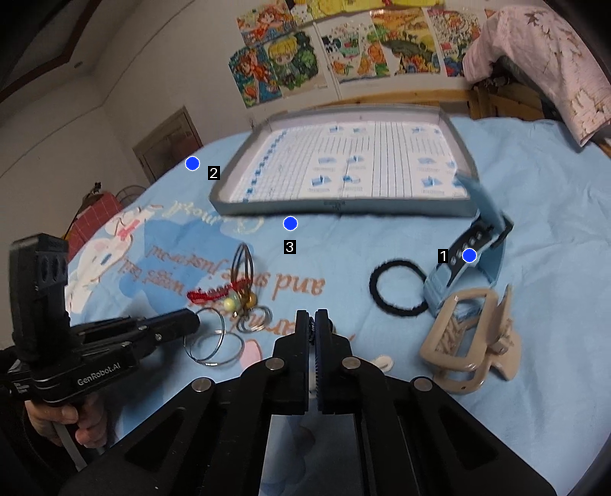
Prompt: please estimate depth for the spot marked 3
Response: 0.276m

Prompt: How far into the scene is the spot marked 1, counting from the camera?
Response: 0.116m

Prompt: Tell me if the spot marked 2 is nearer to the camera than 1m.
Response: Yep

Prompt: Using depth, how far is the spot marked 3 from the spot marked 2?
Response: 0.382m

